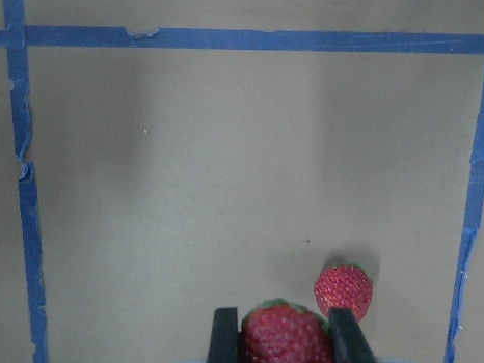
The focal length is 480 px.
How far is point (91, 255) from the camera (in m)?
0.265
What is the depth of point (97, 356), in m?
0.279
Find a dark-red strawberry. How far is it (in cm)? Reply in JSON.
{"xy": [343, 286], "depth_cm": 24.8}
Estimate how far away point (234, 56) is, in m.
0.244
